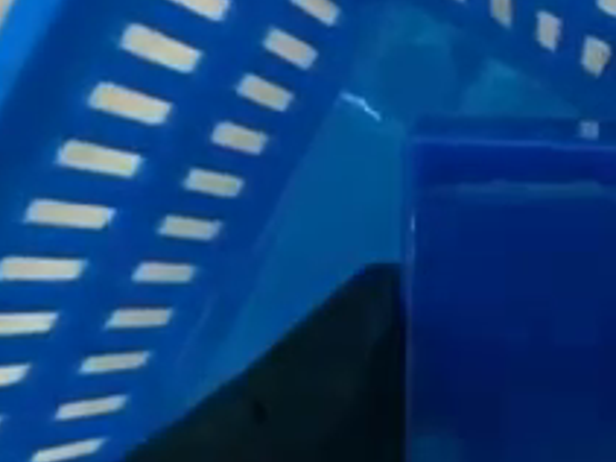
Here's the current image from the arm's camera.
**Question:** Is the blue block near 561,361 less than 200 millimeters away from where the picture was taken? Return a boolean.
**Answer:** True

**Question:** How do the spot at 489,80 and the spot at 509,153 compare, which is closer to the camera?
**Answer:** The spot at 509,153

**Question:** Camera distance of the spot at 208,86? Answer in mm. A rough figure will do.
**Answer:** 123 millimeters

